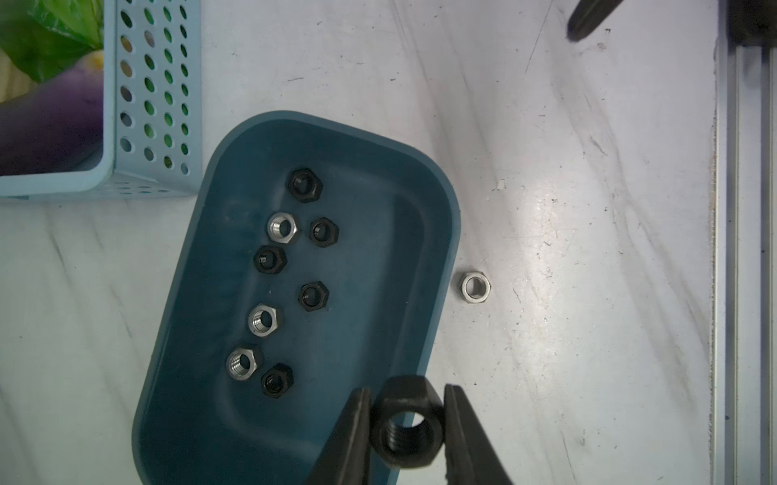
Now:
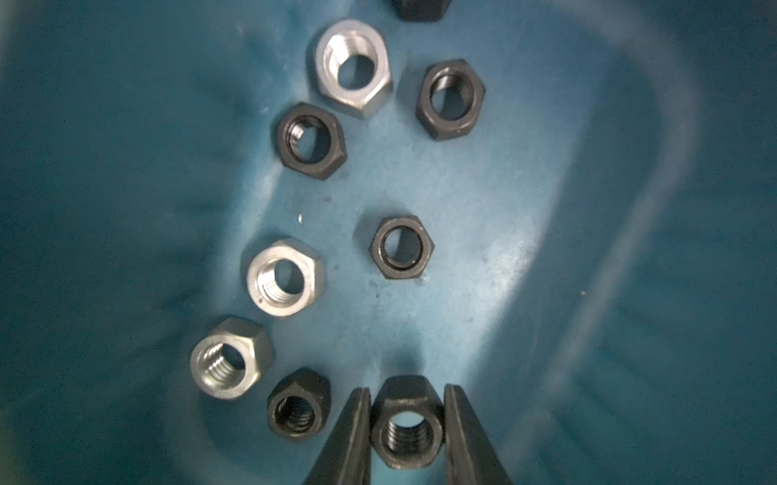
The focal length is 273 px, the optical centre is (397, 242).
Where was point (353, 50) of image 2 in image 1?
[284, 218]
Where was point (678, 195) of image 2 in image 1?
[441, 248]
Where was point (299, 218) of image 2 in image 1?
[269, 292]
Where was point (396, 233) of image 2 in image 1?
[308, 291]
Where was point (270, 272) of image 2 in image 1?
[258, 317]
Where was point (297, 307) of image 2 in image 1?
[271, 330]
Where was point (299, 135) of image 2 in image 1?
[264, 259]
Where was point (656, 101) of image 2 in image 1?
[418, 211]
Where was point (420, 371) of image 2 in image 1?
[335, 356]
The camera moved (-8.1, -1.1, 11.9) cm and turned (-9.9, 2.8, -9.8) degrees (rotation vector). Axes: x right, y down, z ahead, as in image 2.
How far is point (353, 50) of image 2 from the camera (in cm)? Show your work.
Same point in image 1: (284, 218)
Lens distortion: small, but non-square pixels can throw off triangulation
Estimated depth ≈ 9.2 cm
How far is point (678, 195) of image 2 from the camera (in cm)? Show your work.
Same point in image 1: (441, 248)
Lens distortion: small
Corrected for the turn = (441, 248) rotated by (9.9, -2.8, 9.8) degrees = (430, 207)
Disparity in x = 430 - 678 = -248 px
Pixels from centre = 430 - 397 = 33 px
Depth = (focal length × move right - pixels from centre × move ahead) / disparity = (273 × (-8.1) - 33 × 11.9) / (-248) = (-2211.3 - 392.7) / (-248) = -2604 / (-248) = 10.5 cm
